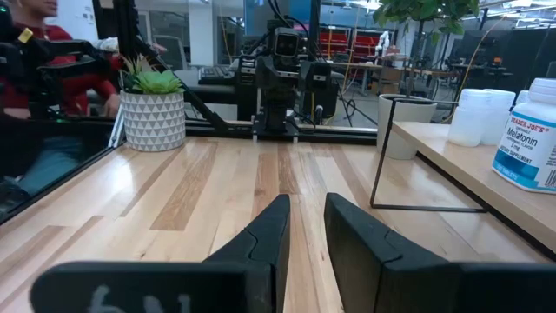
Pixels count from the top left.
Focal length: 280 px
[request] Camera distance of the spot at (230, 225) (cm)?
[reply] 42.3 centimeters
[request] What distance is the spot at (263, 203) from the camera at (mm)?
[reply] 489 millimeters
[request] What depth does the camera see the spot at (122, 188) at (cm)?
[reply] 50.7 centimeters
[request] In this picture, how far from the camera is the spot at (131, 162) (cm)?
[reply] 61.8 centimeters
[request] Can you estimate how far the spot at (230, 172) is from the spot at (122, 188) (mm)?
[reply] 202 millimeters
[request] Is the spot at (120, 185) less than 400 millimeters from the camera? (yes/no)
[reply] no
